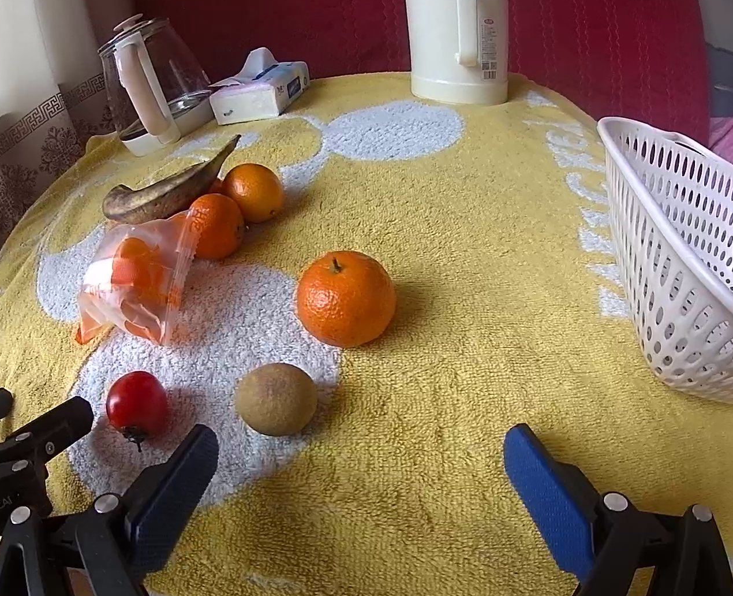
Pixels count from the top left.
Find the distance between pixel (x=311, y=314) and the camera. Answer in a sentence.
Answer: From the viewpoint of this photo, pixel (x=311, y=314) is 13 cm away.
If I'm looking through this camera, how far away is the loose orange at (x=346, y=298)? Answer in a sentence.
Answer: The estimated depth of the loose orange at (x=346, y=298) from the camera is 13 cm.
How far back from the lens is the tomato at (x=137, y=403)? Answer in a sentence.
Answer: The image puts the tomato at (x=137, y=403) at a depth of 11 cm.
